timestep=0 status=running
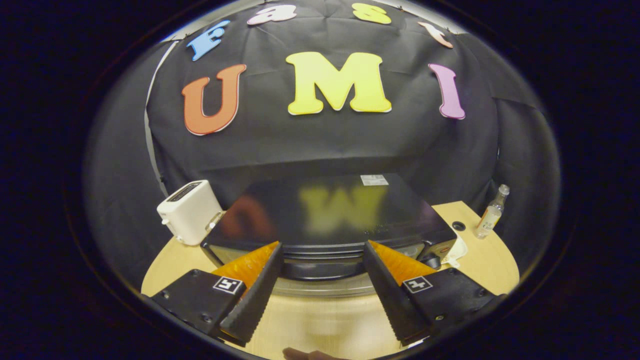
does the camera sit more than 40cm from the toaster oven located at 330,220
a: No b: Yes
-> a
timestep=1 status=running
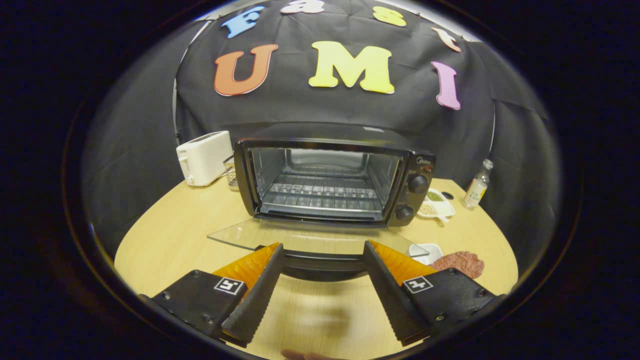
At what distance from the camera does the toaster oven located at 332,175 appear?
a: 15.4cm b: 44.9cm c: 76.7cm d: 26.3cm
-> b
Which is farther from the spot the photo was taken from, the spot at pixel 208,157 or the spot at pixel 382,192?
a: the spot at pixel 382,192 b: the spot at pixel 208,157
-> b
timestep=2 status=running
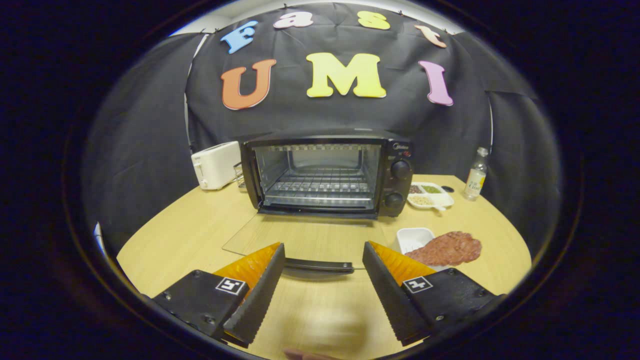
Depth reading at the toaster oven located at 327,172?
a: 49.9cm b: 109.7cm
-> a
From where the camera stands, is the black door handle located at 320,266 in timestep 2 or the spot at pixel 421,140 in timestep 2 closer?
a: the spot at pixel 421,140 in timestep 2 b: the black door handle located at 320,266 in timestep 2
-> b
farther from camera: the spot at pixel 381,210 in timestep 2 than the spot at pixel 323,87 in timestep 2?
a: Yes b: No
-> b
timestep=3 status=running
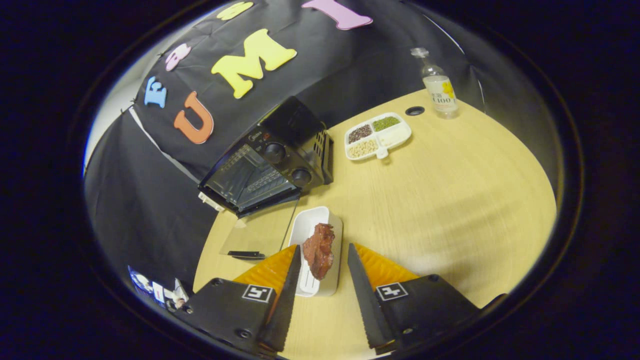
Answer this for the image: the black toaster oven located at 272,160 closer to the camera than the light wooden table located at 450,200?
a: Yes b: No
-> b
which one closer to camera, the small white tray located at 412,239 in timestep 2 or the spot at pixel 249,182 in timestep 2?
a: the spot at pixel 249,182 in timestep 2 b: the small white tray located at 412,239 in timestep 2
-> b
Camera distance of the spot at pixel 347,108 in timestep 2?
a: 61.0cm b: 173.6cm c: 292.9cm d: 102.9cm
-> a
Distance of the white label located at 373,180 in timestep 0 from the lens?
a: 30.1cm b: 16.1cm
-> a
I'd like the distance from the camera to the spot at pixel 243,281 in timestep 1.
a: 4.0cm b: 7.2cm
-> b
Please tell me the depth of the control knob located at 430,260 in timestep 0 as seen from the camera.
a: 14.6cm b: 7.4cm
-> a
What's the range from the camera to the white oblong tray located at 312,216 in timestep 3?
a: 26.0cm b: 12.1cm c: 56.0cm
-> a
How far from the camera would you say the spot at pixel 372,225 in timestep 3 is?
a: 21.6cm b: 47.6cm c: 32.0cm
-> a
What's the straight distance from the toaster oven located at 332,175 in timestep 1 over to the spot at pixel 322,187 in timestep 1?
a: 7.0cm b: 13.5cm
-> a
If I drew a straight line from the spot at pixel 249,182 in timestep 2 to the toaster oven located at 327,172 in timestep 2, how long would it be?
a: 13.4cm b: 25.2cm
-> b
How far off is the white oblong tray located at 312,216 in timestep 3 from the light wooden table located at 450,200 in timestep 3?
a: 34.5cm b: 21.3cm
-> b
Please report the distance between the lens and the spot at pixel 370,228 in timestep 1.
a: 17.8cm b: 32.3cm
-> b
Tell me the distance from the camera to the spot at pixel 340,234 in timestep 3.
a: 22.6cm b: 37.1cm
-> a
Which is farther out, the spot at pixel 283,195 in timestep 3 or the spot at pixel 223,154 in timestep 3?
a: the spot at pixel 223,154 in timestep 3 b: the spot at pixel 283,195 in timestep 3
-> b
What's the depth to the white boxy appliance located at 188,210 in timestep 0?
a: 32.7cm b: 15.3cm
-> a
